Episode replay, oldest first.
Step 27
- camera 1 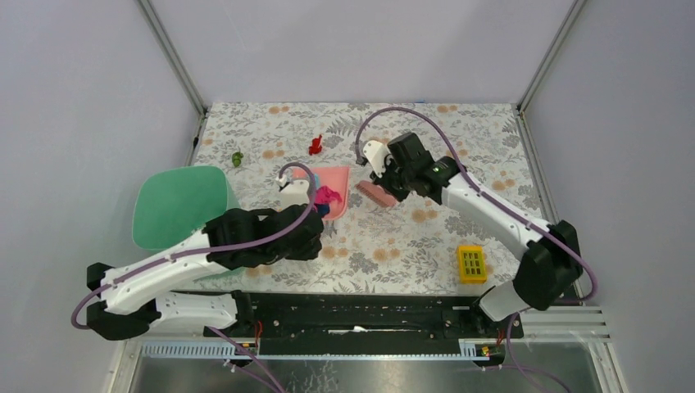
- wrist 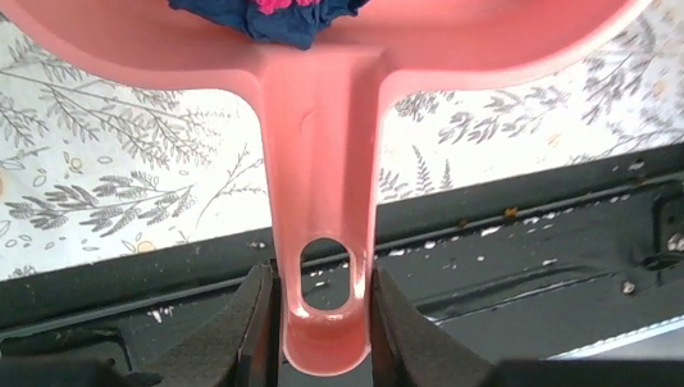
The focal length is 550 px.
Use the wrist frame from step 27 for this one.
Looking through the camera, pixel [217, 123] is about 13.6 in away.
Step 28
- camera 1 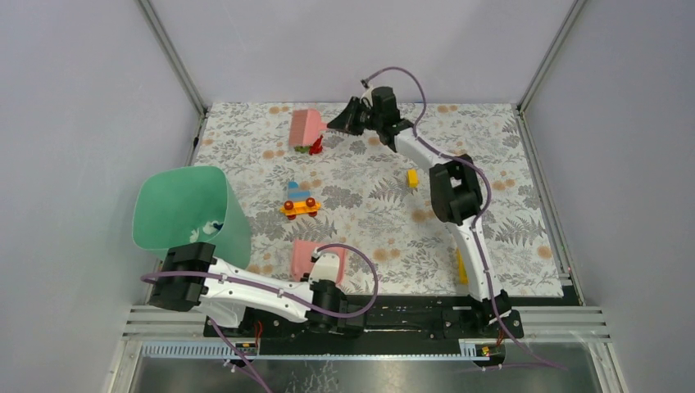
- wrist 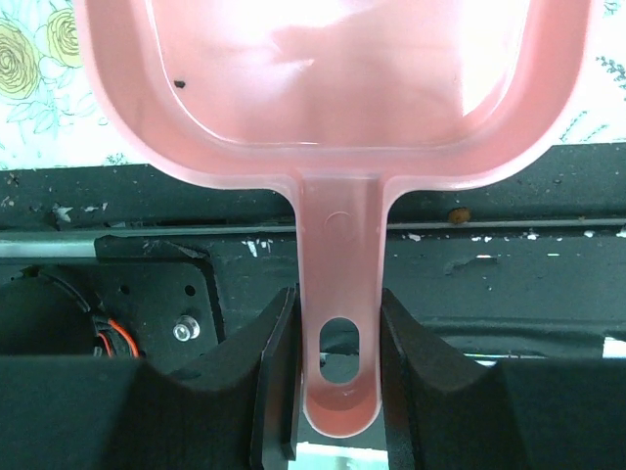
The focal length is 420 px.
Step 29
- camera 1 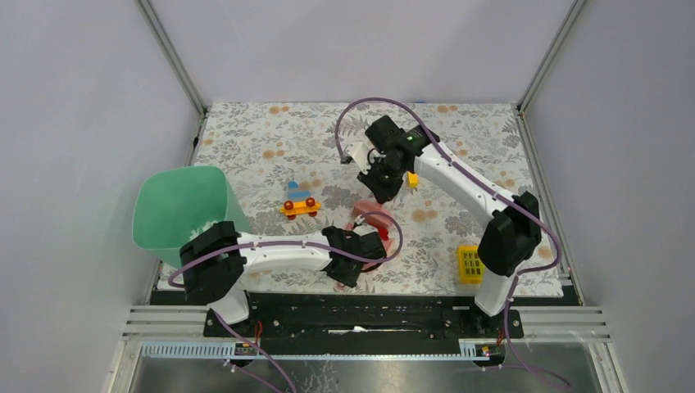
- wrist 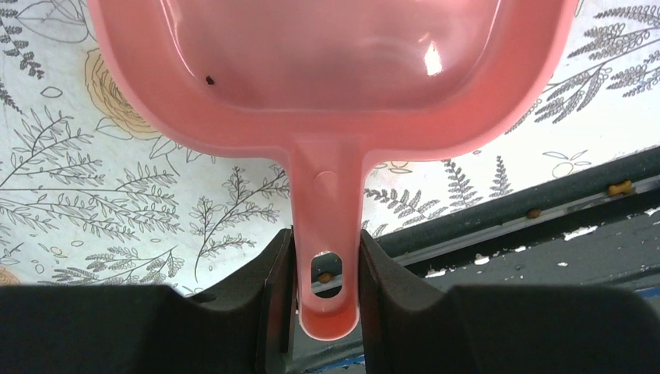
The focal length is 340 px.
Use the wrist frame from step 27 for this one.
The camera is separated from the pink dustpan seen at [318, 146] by 4.7 in.
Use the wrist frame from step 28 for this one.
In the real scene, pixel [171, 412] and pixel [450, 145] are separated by 4.3 in, point to point.
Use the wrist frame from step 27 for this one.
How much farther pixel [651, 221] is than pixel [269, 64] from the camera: 13.1 in.
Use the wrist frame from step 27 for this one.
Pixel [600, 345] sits 17.8 in from the camera.
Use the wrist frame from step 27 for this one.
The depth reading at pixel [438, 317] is 16.1 in.
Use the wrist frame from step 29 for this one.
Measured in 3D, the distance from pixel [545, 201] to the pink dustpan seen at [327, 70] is 5.0 in.
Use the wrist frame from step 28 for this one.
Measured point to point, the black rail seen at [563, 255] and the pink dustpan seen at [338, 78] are 4.8 in apart.
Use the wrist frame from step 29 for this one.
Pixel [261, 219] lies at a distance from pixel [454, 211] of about 3.8 in.
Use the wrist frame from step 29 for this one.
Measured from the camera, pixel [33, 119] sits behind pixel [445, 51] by 1.0 in.
